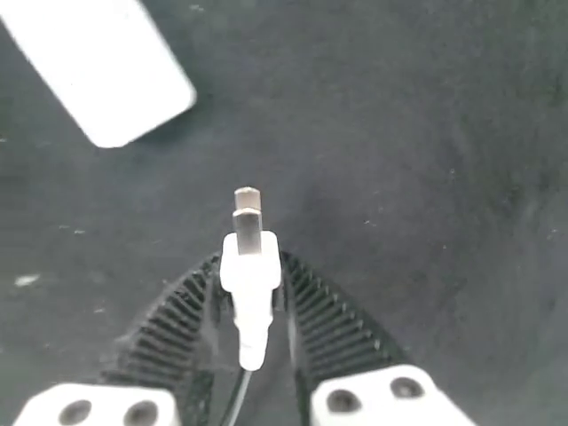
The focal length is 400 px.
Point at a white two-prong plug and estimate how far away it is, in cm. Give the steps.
Position in the image: (249, 276)
Opposite edges: (220, 279), (280, 279)
Apparent size = 280 - 220 = 60 px
Actual size ≈ 1.7 cm
Depth = focal length · actual size / apparent size = 400 · 1.7 / 60 = 11.3 cm
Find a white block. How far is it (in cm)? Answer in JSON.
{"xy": [102, 62], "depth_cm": 11.2}
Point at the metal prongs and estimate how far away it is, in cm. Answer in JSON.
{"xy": [247, 209], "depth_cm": 11.3}
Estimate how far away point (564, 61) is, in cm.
15.3
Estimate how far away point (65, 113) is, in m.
0.132
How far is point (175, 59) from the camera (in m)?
0.132
